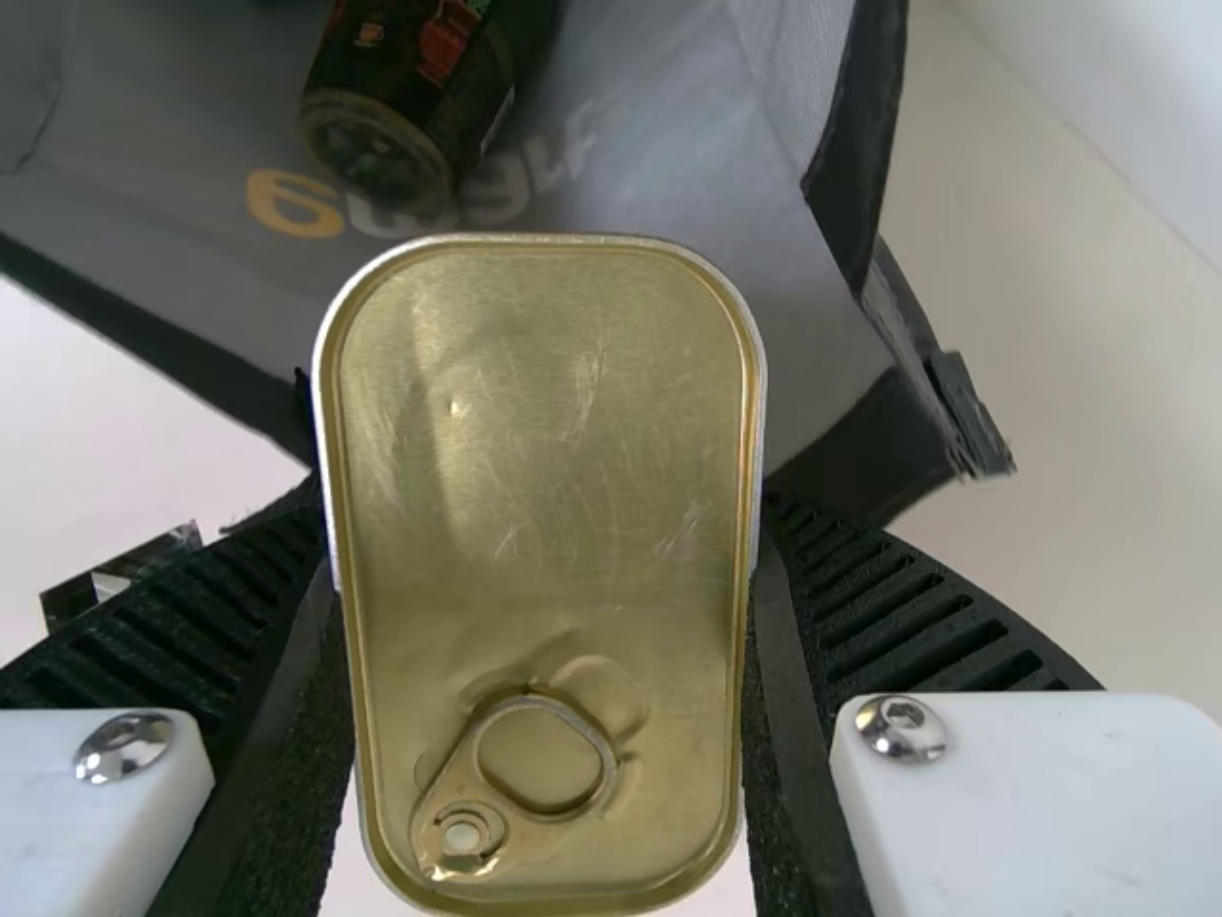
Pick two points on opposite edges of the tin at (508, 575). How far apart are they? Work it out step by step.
Actual size ≈ 5.3 cm
Edge pixels: (335, 575), (749, 575)
Size in pixels = 749 - 335 = 414 px
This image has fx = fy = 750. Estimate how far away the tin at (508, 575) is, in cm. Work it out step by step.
Depth = focal length · actual size / size in pixels = 750 · 5.3 / 414 = 9.6 cm
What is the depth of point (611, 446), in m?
0.095
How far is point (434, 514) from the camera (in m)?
0.095
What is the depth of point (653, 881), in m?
0.104
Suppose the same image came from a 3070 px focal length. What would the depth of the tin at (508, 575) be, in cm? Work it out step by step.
Depth = focal length · actual size / size in pixels = 3070 · 5.3 / 414 = 39.3 cm
